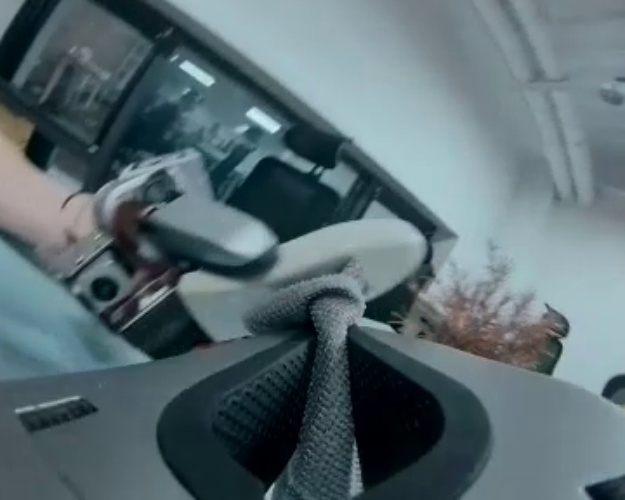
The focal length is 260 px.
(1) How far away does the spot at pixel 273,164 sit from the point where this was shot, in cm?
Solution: 123.7
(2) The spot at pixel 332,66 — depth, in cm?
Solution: 144.7
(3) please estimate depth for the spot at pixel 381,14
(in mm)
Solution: 1362
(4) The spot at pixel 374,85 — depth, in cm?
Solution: 159.4
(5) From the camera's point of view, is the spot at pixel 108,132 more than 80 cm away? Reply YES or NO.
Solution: YES.
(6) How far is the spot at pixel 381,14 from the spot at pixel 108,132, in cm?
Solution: 204.6
